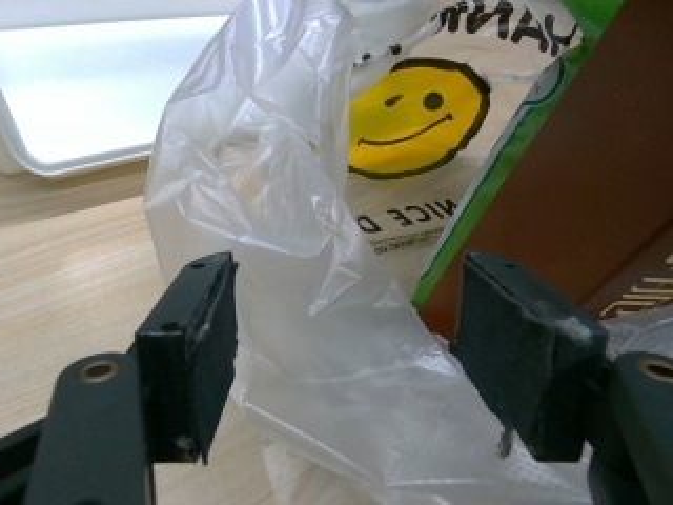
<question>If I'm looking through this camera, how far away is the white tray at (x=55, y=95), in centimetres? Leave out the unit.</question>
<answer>27.5</answer>
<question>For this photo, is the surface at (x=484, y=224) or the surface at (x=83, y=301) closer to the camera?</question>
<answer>surface at (x=484, y=224)</answer>
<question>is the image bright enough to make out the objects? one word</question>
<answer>Yes</answer>
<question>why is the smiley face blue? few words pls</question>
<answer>It's not blue, it's yellow.</answer>
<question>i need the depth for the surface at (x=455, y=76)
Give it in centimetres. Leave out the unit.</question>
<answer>26.9</answer>
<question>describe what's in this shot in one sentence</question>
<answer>Two black gripper fingers reach toward a translucent plastic bag on a light wood surface, with a smiley-face print and a brown, green-edged item behind it and a white tray at the upper left.</answer>
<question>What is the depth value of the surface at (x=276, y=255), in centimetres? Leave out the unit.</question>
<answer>12.8</answer>
